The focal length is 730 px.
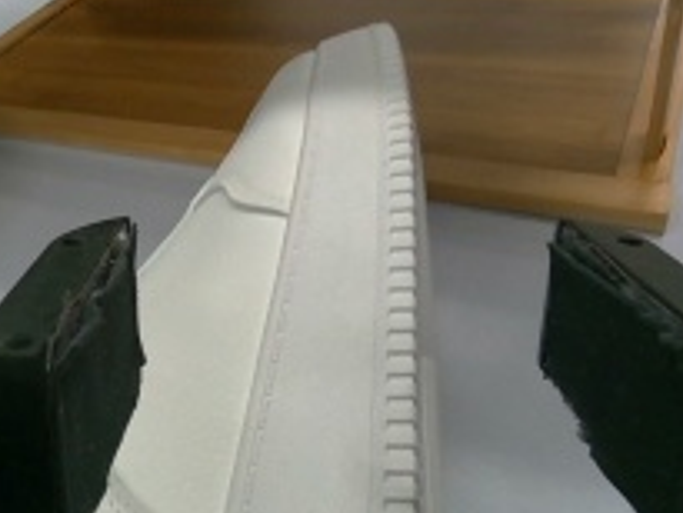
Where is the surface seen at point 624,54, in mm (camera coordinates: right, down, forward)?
(144, -103, 379)

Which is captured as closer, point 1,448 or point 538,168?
point 1,448

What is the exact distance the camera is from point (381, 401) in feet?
0.47

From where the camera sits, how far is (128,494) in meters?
0.14

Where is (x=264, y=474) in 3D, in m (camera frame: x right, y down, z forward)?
(-0.015, 0.041, 0.137)

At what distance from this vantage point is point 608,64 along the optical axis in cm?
37.4

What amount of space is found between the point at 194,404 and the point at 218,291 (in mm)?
31

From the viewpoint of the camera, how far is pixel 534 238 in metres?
0.30

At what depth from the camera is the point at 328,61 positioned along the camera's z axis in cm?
22.1

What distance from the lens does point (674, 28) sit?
10.65 inches

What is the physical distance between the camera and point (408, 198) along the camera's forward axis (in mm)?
171

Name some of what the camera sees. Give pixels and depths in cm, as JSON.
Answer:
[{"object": "bottom shelf lip", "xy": [524, 188], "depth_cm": 30.8}]

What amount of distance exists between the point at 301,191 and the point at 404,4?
0.32 meters

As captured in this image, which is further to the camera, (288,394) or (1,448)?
(288,394)

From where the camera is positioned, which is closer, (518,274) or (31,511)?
(31,511)

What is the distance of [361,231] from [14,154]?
12.18 inches

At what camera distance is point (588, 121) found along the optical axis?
1.124ft

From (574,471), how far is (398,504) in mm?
112
